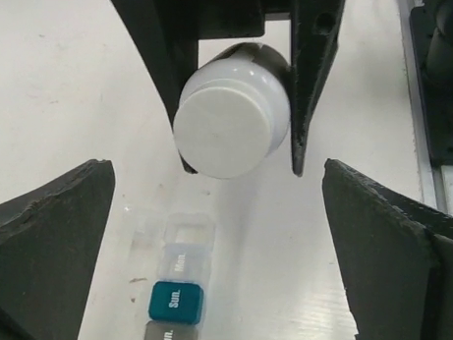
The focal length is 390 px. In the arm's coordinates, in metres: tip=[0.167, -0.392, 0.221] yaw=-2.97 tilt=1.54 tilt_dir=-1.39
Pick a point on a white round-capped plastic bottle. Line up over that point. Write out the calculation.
White round-capped plastic bottle: pixel (231, 121)
Going straight down, the gripper lands at: (221, 181)
Offset right in the picture ≈ 0.009 m
Offset up in the picture ≈ 0.015 m
Picture right, in the arm's axes = (cos(yaw), sin(yaw)) = (cos(-2.97), sin(-2.97)) = (-0.985, -0.171)
Picture up, in the arm's axes = (-sin(yaw), cos(yaw)) = (0.171, -0.985)
Move = offset right × picture right + offset up × picture up = 0.009 × (-0.985, -0.171) + 0.015 × (0.171, -0.985) = (-0.006, -0.016) m
Goal = tip + move = (0.167, -0.392) + (-0.006, -0.016) = (0.161, -0.408) m
Distance to move = √((-0.006)² + (-0.016)²) = 0.017 m
Already lined up (within 0.02 m)? 0.017 < 0.02, so yes
